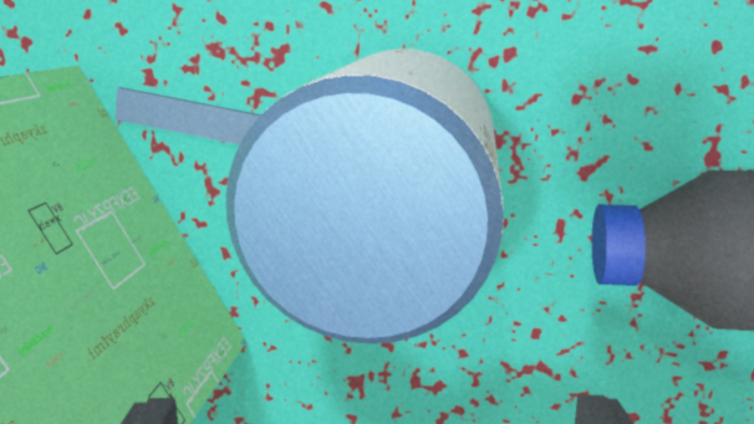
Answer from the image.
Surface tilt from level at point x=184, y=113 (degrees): 0
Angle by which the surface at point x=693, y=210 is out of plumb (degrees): 28
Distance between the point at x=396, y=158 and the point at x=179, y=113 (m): 0.15
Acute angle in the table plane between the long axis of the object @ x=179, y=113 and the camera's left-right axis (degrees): 9
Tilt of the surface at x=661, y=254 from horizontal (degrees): 33
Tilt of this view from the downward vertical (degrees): 20
